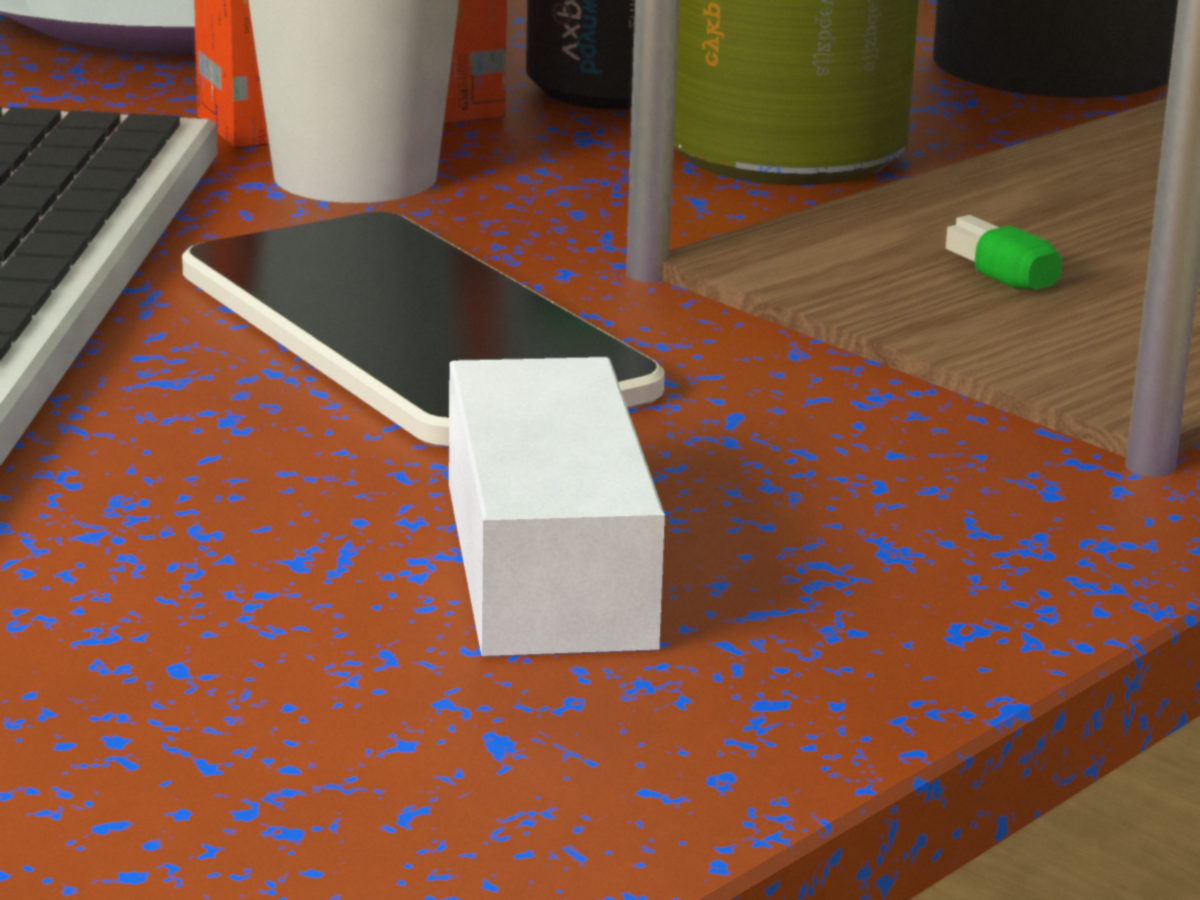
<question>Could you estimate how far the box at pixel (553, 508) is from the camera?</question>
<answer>22.6 inches.</answer>
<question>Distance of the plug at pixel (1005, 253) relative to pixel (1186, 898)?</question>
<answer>48.9 inches.</answer>
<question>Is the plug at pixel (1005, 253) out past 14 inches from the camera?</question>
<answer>Yep.</answer>
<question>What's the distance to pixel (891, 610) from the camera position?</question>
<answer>24.0 inches.</answer>
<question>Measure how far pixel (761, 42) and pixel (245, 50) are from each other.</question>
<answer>6.5 inches.</answer>
